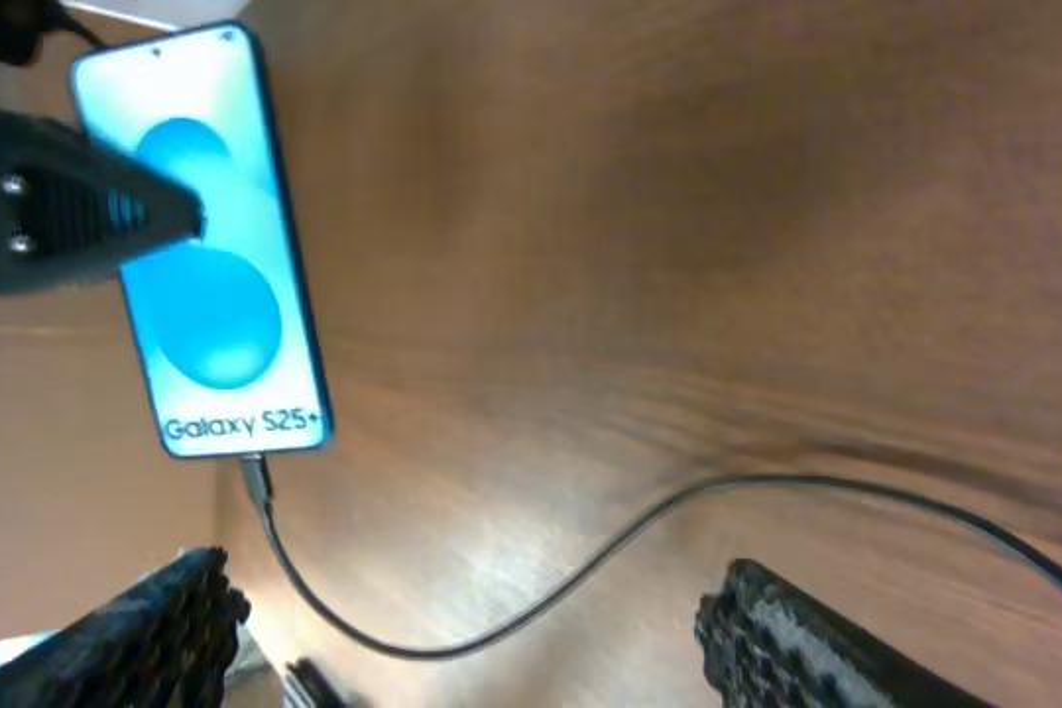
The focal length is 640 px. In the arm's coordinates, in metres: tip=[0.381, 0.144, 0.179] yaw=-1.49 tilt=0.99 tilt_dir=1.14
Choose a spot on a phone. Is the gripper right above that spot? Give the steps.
Phone: at (172, 99)
Where the gripper would land: (943, 459)
Offset right in the picture ≈ -0.176 m
Offset up in the picture ≈ 0.125 m
Picture right, in the arm's axes = (cos(yaw), sin(yaw)) = (cos(-1.49), sin(-1.49)) = (0.081, -0.997)
Picture up, in the arm's axes = (-sin(yaw), cos(yaw)) = (0.997, 0.081)
Move = offset right × picture right + offset up × picture up = -0.176 × (0.081, -0.997) + 0.125 × (0.997, 0.081) = (0.110, 0.186) m
New position = tip + move = (0.381, 0.144) + (0.110, 0.186) = (0.491, 0.330) m
Length of the move = √(0.110² + 0.186²) = 0.216 m
Lined up (within 0.02 m)? 0.216 ≥ 0.02, so no
